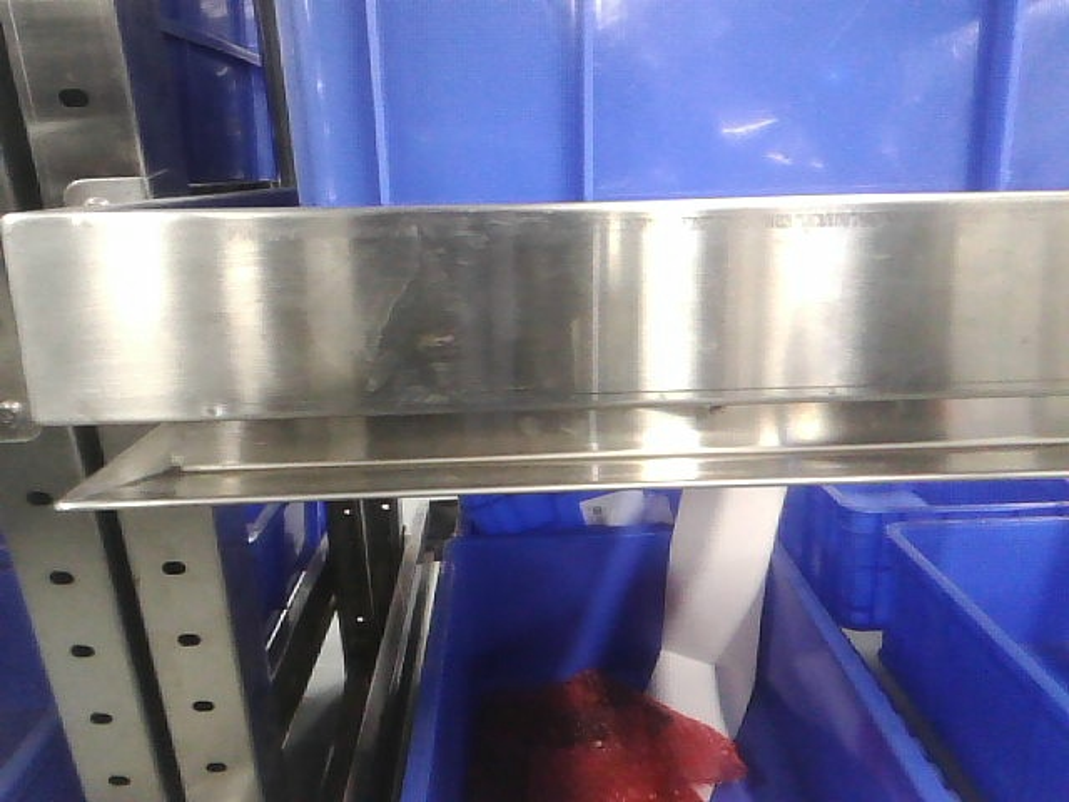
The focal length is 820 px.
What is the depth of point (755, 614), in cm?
84.9
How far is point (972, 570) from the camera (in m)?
0.934
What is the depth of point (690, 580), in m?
0.878
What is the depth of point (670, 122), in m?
0.273
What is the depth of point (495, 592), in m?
0.904
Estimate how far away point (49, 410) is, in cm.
27.3
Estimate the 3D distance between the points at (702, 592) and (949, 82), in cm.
67.6
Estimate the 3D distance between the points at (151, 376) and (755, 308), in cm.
20.2
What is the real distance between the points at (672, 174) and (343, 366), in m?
0.128
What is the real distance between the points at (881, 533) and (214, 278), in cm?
89.2
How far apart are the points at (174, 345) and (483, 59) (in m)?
0.137
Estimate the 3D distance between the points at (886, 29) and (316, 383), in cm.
22.2
